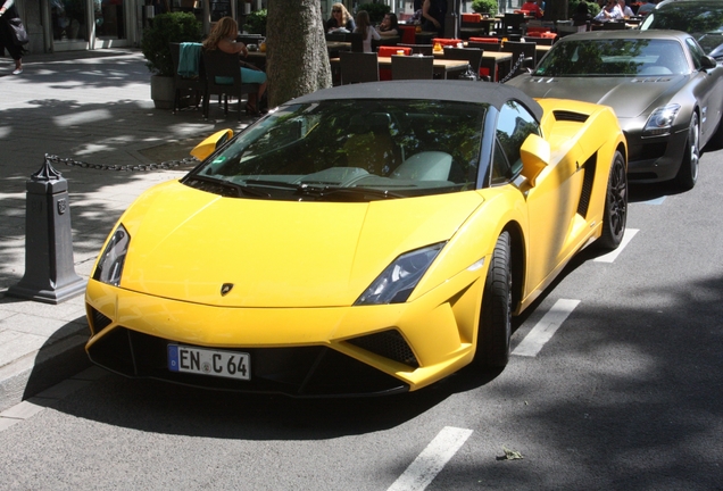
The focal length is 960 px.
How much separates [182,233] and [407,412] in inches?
54.0

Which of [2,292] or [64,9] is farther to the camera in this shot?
[64,9]

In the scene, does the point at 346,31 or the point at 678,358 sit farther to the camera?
the point at 346,31

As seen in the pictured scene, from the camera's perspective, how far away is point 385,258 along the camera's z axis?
423 centimetres

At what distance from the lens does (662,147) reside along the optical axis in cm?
884

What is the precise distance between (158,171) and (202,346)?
245 inches

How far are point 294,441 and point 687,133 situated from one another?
20.3ft

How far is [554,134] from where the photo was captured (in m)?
6.30

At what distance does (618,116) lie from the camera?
8.89 meters

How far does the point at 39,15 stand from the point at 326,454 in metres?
19.4

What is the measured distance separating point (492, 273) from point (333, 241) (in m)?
0.78

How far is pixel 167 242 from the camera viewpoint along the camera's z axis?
15.0ft

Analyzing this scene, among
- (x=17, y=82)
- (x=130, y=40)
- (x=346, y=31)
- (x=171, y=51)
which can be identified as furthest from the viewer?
(x=130, y=40)

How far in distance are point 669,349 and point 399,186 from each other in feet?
5.61

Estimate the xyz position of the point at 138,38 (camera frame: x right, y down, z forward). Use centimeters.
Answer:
(-577, -536, 2477)

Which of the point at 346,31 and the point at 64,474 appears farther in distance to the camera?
the point at 346,31

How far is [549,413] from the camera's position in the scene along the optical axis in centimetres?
434

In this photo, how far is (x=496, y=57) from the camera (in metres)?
14.7

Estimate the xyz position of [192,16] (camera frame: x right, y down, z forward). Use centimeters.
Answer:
(-247, -336, 1406)

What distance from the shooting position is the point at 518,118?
19.0 ft

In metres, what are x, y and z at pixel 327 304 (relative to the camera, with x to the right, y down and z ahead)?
(-0.14, 0.25, 4.05)

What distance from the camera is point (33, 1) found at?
20.8 meters

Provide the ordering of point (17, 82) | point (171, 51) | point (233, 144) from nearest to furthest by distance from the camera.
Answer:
point (233, 144) < point (171, 51) < point (17, 82)
